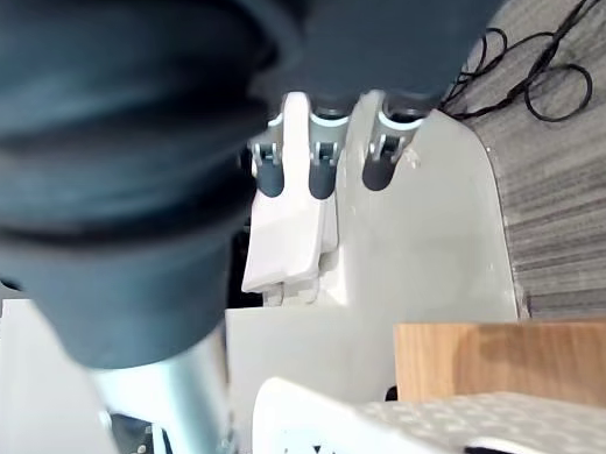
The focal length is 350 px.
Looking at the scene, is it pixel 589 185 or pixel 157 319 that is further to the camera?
pixel 589 185

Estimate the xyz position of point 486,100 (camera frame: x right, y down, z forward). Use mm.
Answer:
(351, -242, 671)

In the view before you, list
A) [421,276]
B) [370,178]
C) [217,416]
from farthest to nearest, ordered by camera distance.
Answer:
[421,276] → [370,178] → [217,416]

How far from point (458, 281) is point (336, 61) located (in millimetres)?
535

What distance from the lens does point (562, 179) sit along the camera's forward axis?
0.539 m

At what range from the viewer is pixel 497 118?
2.125ft

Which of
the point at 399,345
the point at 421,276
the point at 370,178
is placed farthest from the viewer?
the point at 421,276

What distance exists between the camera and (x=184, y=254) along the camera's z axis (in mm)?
51

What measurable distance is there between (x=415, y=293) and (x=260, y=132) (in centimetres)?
47.2

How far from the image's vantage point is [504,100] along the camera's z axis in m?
0.635

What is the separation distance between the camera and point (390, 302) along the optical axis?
46.9 cm

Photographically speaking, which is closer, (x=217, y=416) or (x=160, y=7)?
(x=160, y=7)

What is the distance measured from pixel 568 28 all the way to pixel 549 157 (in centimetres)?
19.7

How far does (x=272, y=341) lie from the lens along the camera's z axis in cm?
39.5

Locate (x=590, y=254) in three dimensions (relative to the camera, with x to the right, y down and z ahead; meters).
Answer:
(0.412, 0.039, 0.499)

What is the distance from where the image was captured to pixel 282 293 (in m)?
0.505

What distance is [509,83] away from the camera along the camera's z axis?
62.7 centimetres

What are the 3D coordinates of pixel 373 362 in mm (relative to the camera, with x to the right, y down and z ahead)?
(88, 170, 439)

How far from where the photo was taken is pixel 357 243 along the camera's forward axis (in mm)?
463

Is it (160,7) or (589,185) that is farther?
(589,185)

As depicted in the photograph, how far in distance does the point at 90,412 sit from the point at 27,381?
2.36 inches

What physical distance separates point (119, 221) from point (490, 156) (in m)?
0.726

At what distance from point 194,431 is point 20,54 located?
0.203 feet
